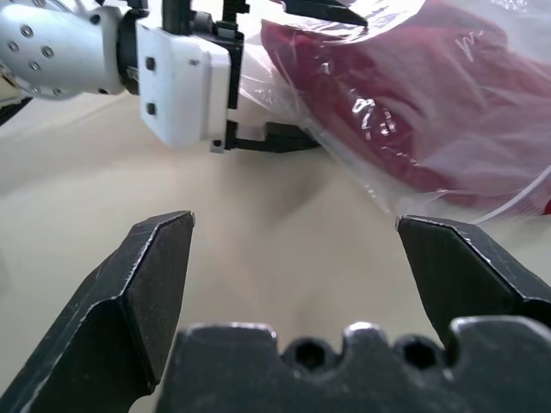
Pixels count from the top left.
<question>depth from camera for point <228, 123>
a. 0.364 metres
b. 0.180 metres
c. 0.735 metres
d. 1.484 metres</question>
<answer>b.</answer>
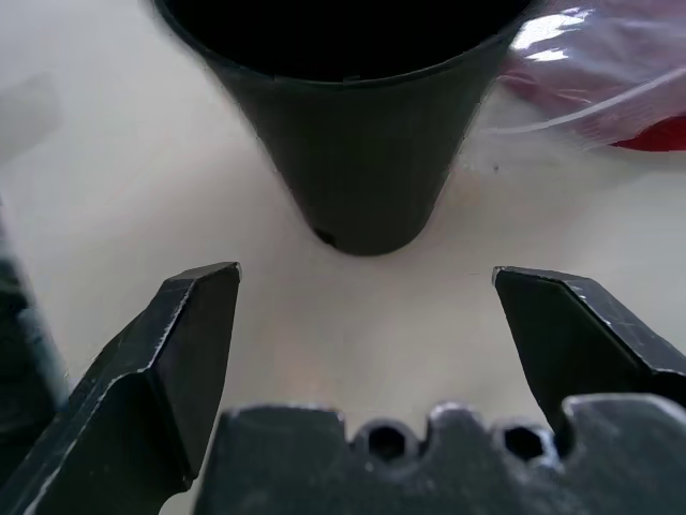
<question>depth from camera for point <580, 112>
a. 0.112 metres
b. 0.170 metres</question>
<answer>b.</answer>
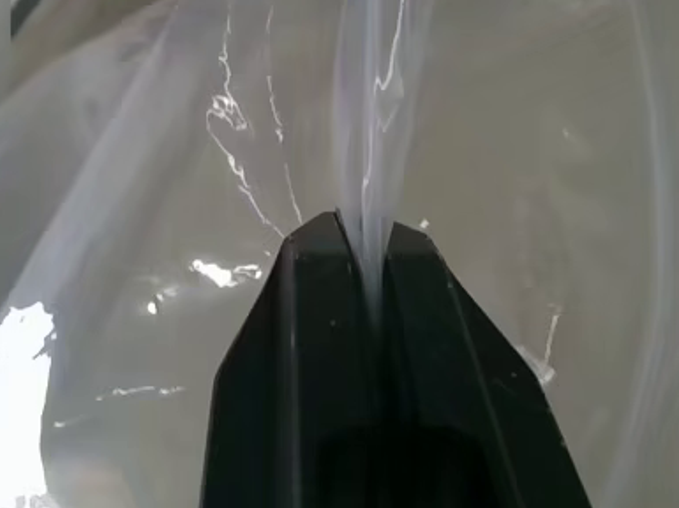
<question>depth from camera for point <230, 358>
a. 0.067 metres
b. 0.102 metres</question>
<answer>a.</answer>
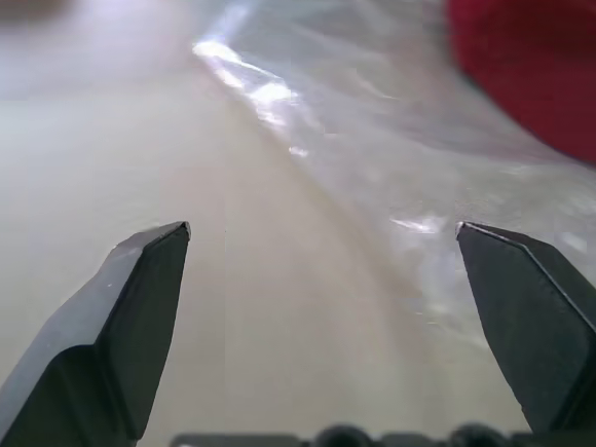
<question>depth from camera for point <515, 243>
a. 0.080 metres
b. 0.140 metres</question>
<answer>a.</answer>
